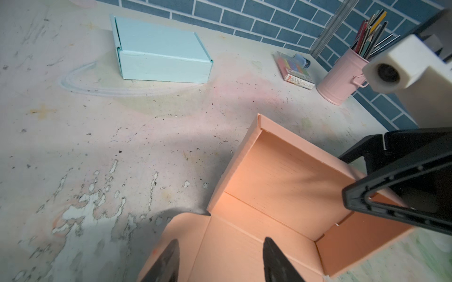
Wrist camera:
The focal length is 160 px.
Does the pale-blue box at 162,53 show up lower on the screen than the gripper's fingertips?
no
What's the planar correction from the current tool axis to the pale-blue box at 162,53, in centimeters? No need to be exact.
9cm left, then 11cm up
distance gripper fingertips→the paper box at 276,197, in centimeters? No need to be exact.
11cm
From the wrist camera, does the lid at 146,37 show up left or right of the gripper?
left
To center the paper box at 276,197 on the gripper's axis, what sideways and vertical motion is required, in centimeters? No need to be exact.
7cm right, then 4cm down
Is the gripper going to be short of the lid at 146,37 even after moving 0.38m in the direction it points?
no
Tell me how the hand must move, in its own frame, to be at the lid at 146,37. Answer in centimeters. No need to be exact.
12cm left, then 13cm up, then 26cm forward
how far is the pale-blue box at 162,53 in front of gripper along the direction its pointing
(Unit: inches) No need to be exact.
9in
